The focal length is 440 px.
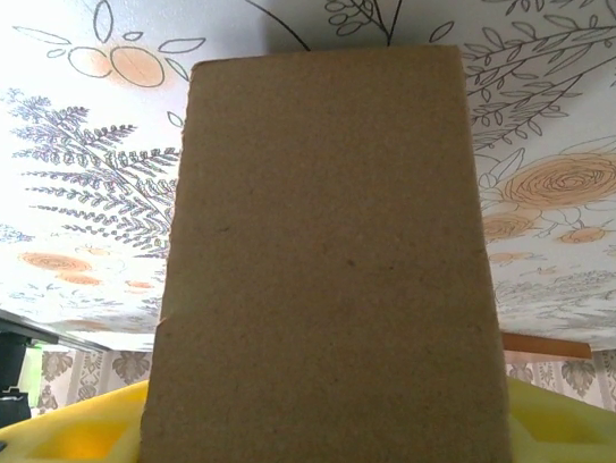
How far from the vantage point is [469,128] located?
0.230ft

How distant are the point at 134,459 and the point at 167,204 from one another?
0.378ft

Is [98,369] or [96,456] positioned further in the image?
[98,369]

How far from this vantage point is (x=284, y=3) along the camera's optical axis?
78 mm

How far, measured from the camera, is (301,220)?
0.068m

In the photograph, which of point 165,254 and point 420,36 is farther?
point 165,254

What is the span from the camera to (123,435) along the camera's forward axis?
66 mm

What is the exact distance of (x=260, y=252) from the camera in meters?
0.068

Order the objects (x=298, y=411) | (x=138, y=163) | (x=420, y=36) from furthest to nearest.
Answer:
(x=138, y=163), (x=420, y=36), (x=298, y=411)

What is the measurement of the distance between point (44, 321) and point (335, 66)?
51.6cm

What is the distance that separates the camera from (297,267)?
6.6cm

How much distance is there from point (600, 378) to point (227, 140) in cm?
71.6

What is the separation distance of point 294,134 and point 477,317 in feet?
0.129

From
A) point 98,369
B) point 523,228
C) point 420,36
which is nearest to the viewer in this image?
point 420,36

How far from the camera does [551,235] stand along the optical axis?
7.26 inches

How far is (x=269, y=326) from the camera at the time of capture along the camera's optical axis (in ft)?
0.212

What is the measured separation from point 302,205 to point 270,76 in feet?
0.079

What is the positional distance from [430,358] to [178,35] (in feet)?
0.243

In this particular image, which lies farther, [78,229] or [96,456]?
[78,229]

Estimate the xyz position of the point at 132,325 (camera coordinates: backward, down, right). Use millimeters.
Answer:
(-478, 101, -191)

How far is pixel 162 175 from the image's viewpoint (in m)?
0.143

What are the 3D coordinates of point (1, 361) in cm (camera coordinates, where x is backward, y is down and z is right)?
(-51.8, 15.3, -36.2)

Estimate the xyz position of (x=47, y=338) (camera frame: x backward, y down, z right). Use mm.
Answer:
(-591, 144, -351)
